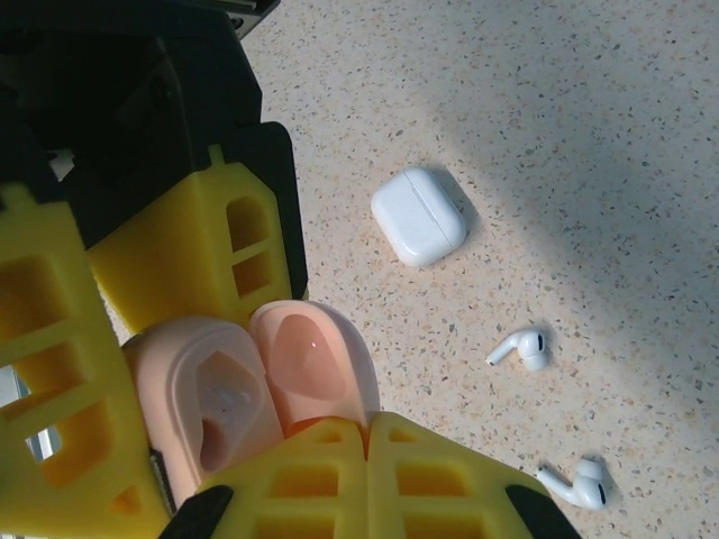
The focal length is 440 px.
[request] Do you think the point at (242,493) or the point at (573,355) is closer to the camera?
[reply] the point at (242,493)
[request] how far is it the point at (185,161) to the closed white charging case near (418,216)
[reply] around 19.3 cm
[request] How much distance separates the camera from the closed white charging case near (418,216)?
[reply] around 25.7 cm
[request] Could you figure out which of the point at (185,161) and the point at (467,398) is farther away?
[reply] the point at (467,398)
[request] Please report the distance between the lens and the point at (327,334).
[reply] around 8.3 cm
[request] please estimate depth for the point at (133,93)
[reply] around 7.8 cm
